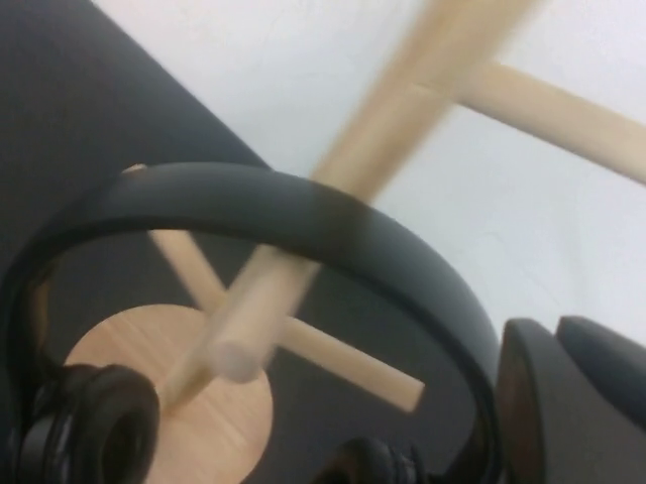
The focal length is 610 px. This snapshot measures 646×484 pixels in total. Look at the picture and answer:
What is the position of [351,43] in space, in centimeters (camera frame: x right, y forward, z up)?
(2.9, 47.8, 16.0)

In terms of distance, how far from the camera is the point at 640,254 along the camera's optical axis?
412 mm

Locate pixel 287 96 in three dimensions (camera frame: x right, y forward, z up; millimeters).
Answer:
(-24, 529, 133)

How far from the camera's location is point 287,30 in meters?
0.508

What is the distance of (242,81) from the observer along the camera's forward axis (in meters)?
0.551

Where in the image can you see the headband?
[303, 212]

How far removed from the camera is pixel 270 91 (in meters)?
0.538

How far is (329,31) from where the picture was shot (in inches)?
19.11

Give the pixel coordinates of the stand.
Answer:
(384, 131)

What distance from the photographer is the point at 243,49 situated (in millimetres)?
538

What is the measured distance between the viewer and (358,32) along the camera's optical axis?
0.471m

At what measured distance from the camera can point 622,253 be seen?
42.1 cm
